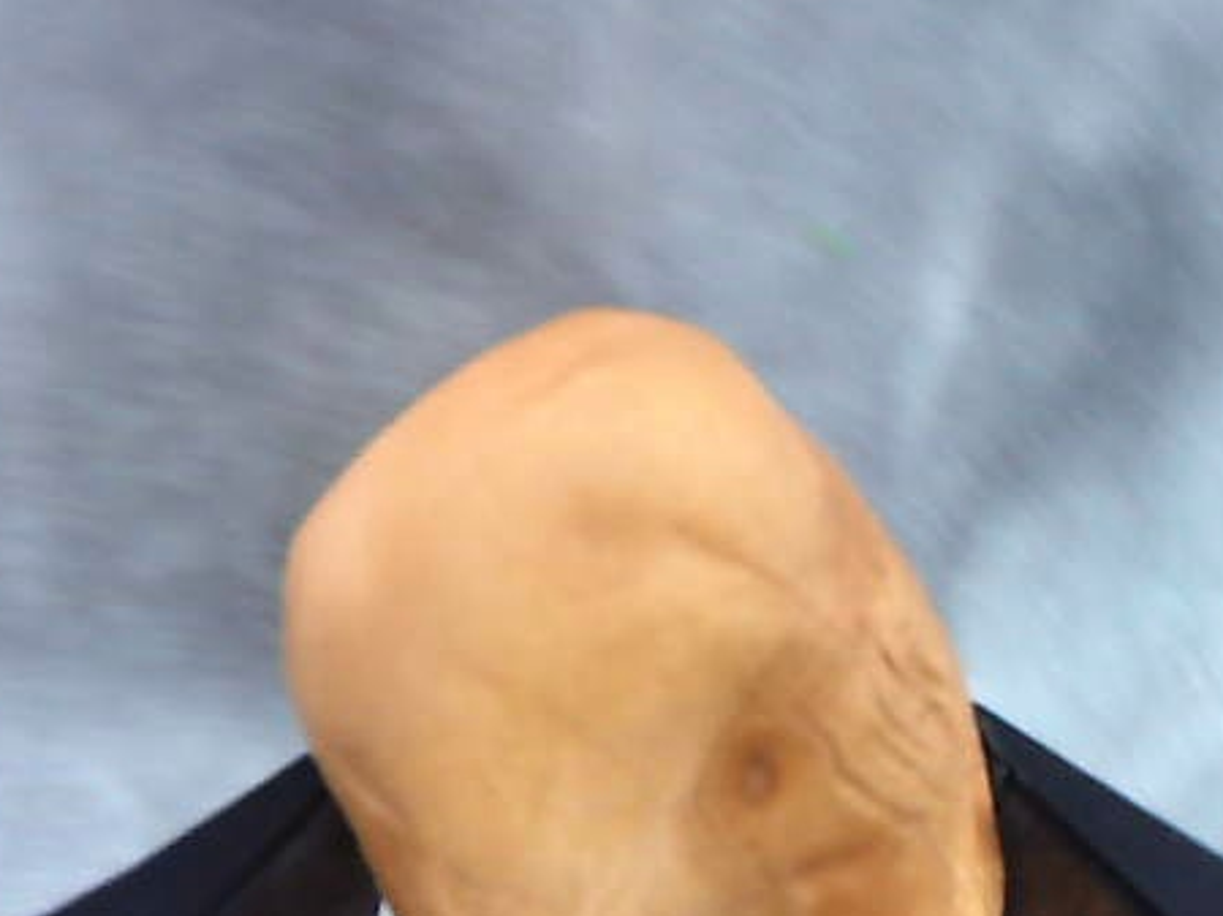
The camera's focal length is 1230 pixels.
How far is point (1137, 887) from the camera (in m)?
0.091
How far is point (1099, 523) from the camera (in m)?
0.166
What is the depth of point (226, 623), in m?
0.136
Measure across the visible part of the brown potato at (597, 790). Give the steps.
Physical span ≈ 5.0 cm
Edges: (384, 890), (941, 630)
Span in pixels = √((941 - 384)² + (890 - 630)²) = 615 px
